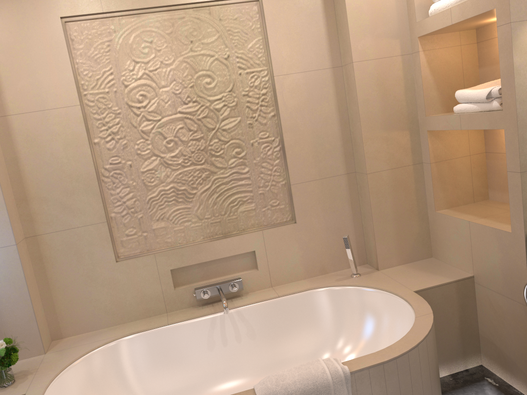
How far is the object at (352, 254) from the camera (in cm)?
270.4
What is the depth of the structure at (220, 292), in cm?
259.1
